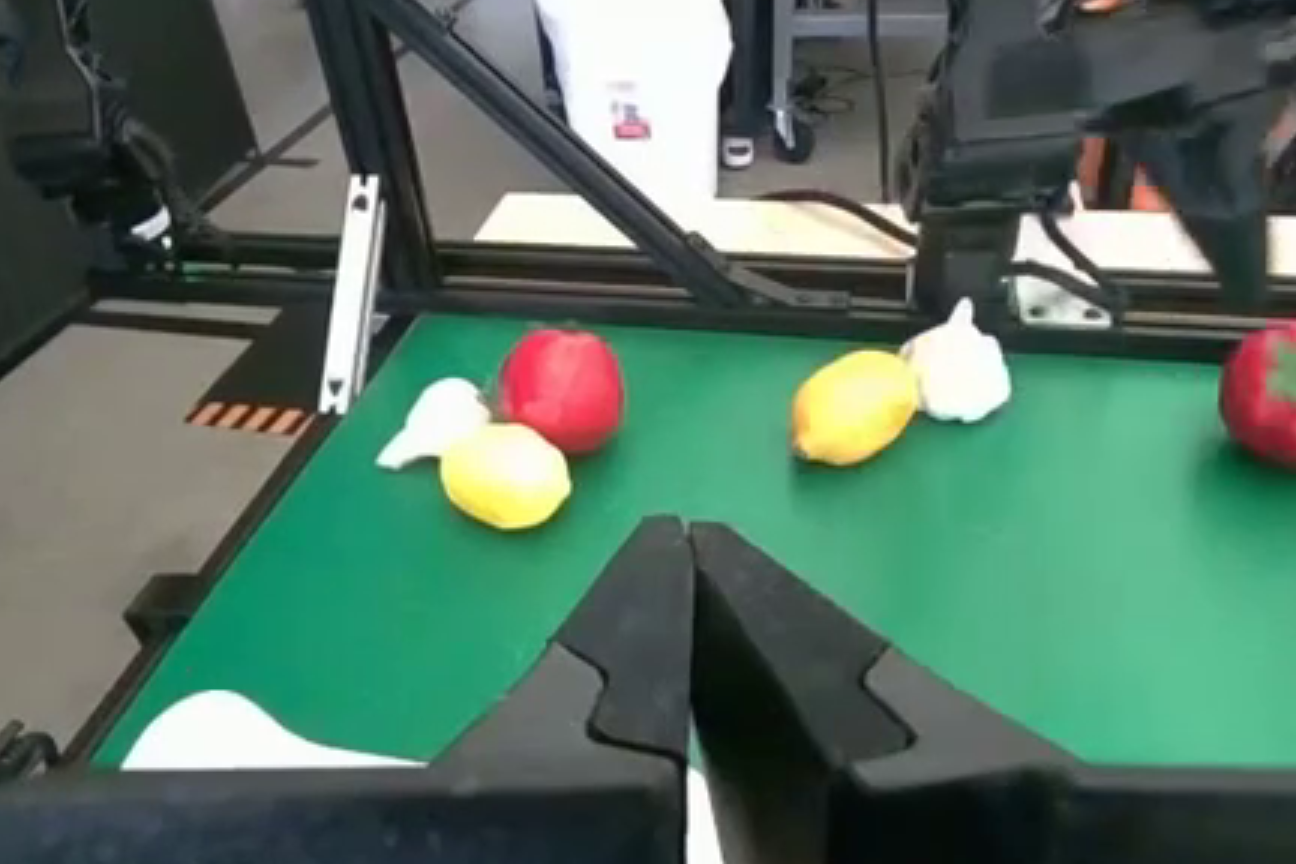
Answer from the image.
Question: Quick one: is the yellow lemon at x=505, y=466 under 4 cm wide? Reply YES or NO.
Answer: NO

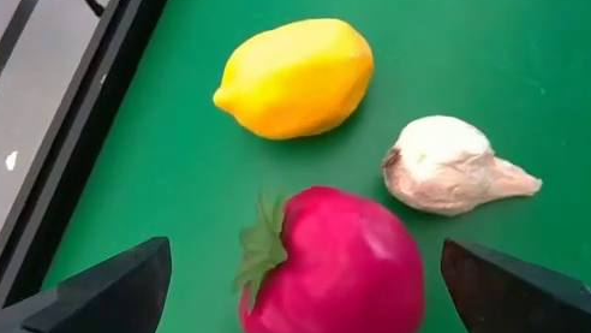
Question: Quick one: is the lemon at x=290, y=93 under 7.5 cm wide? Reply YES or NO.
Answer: YES

